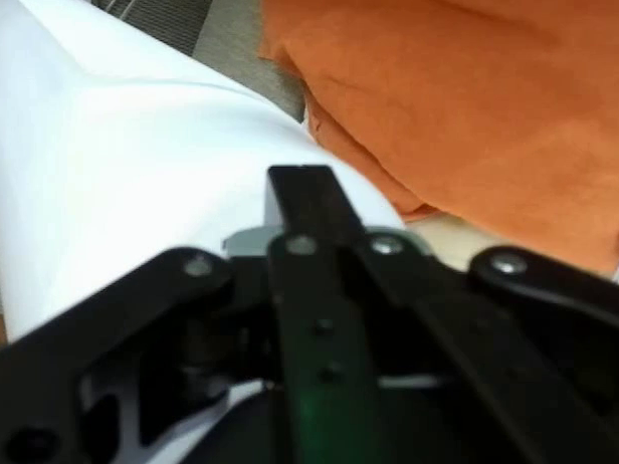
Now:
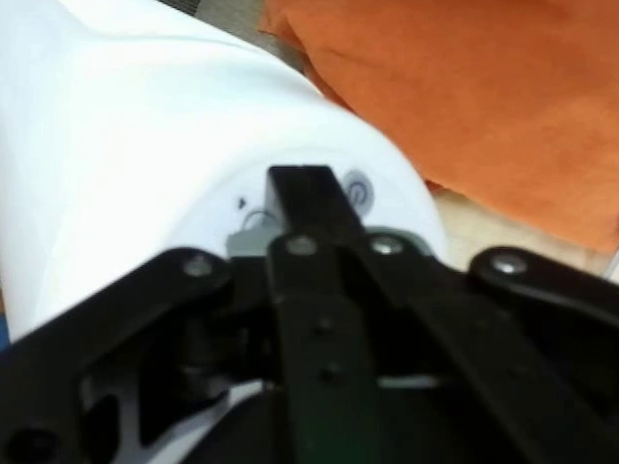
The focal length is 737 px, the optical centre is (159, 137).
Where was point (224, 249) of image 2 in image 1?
moved
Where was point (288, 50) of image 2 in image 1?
[288, 77]
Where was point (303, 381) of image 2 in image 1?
on the gripper
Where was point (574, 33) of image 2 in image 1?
[563, 58]
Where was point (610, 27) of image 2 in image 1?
[598, 51]
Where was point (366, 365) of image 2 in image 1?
on the gripper
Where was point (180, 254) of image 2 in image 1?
on the gripper
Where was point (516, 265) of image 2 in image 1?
on the gripper
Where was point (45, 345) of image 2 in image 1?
on the gripper
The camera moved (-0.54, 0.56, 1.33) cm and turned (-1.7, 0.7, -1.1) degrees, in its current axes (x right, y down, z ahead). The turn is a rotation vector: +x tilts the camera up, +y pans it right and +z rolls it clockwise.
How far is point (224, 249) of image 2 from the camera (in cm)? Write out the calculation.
Match in image 1: it moved, so can't triangulate
Depth by eye ≈ 17.0 cm
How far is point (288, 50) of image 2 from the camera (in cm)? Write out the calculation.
Match in image 1: (288, 77)
Lens distortion: small
Without the rotation = (288, 77) rotated by (1.7, -0.7, 1.1) degrees = (280, 57)
Disparity in x = 280 − 288 = -8 px, too small to triangulate
Depth by eye ≈ 72.1 cm
